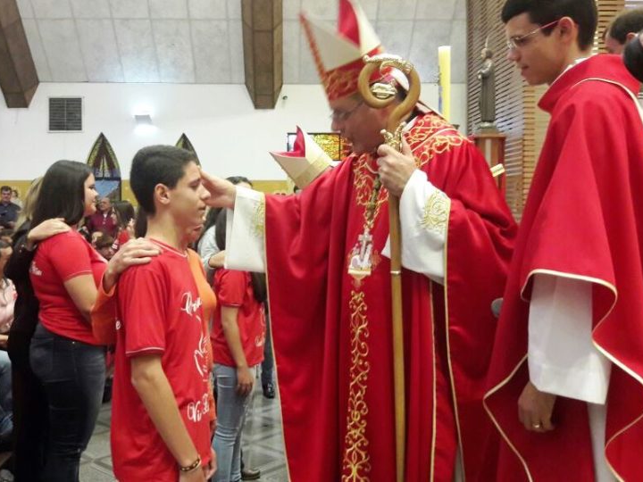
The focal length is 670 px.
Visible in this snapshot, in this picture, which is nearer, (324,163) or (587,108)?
(587,108)

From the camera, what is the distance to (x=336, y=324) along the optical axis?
77.8 inches

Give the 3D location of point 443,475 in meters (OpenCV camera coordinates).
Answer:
(0.31, 0.60, 1.75)

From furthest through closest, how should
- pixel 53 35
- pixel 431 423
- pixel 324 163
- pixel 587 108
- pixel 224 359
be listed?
pixel 53 35 > pixel 224 359 > pixel 324 163 > pixel 431 423 > pixel 587 108

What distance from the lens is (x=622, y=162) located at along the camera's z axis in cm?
145

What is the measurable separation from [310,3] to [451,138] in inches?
330

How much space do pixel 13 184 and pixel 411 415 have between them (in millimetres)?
10259

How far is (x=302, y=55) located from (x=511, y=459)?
373 inches

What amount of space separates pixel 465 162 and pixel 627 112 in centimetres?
46

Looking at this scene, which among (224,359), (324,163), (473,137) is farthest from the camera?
(473,137)

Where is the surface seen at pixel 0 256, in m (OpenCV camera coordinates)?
(-2.16, 0.11, 4.39)

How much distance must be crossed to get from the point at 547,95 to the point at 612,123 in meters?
0.28

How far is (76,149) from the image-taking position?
1058 centimetres

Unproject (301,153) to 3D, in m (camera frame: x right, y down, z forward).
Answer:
(-0.08, -0.33, 2.53)

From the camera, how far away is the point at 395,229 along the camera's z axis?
1.74 meters

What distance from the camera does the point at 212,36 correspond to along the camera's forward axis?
1001 cm

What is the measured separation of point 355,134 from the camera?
6.20 ft

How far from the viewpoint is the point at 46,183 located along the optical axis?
8.72 ft

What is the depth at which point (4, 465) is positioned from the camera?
3.47 m

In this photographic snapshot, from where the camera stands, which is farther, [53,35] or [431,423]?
[53,35]

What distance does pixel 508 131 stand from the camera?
7281mm

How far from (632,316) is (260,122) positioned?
9.71 m

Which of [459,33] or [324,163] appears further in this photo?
[459,33]
